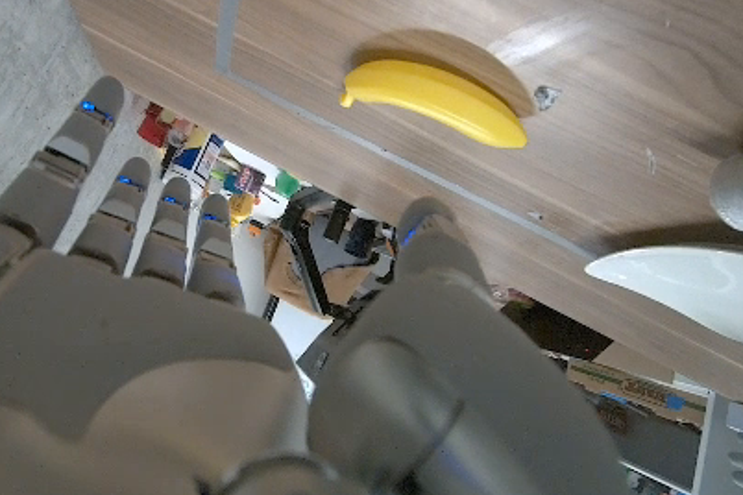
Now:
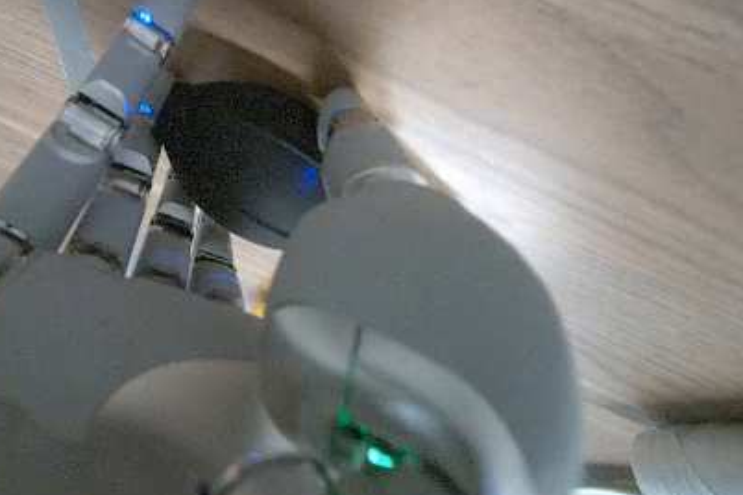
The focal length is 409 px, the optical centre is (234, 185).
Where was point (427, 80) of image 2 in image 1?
out of view
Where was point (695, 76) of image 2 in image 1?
out of view
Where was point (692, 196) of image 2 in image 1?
out of view
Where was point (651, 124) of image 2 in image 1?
out of view
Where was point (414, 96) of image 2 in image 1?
out of view
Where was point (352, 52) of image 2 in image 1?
out of view
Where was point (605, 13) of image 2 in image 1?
out of view
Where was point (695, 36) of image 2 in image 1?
out of view
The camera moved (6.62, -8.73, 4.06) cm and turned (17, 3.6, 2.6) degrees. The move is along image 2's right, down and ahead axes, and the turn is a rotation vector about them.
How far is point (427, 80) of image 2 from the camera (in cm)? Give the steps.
Match in image 1: out of view, so can't triangulate
Estimated depth ≈ 13.4 cm
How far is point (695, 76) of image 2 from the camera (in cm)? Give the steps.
Match in image 1: out of view, so can't triangulate
Estimated depth ≈ 10.5 cm
